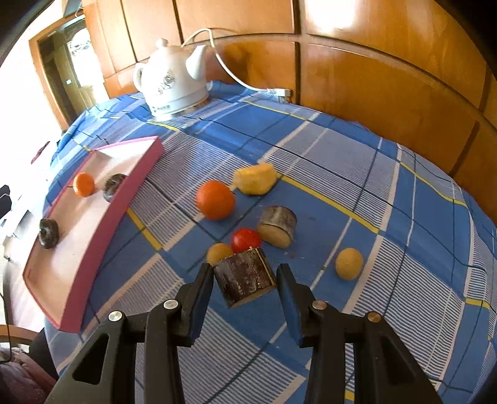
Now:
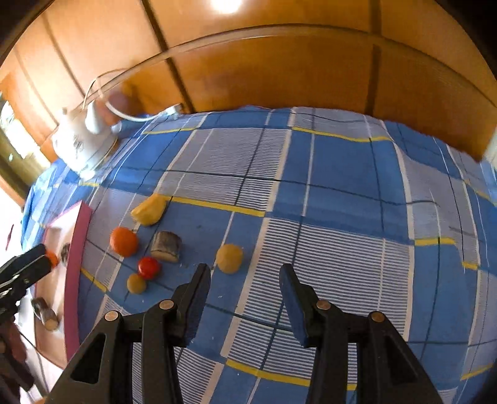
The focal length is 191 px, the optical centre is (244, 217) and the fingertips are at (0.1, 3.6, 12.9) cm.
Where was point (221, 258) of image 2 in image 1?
[348, 261]
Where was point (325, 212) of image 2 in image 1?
[421, 249]
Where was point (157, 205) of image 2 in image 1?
[268, 176]
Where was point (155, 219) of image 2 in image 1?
[262, 190]
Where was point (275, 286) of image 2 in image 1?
[379, 304]
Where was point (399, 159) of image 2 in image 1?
[471, 226]
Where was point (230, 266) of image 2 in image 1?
[352, 272]
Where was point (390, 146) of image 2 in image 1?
[466, 213]
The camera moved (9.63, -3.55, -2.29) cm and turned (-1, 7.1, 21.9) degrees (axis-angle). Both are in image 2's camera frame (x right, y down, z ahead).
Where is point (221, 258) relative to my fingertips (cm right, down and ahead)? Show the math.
Match in image 1: (348, 261)
Lens distortion: too large to triangulate
Estimated depth ~ 17.4 cm
Right of the camera ~ -2.1 cm
Down from the camera ~ 3.9 cm
From the fingertips = (right, down, depth) - fingertips = (-2.1, 3.9, 17.4) - (0.1, 3.6, 12.9) = (-2.2, 0.3, 4.5) cm
Is that point where the fingertips would close? no
